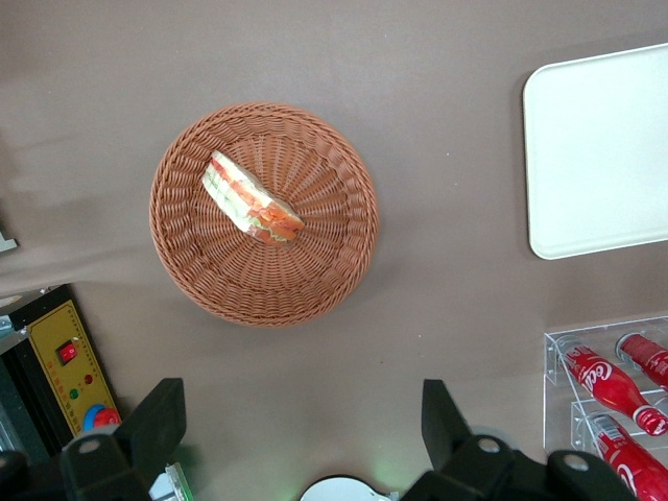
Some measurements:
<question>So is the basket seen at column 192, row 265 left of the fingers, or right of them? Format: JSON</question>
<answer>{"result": "left"}</answer>
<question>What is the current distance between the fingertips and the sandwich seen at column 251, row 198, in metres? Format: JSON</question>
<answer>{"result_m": 0.328}</answer>
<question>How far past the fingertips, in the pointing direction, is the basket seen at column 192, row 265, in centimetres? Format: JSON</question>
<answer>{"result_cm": 39.6}</answer>
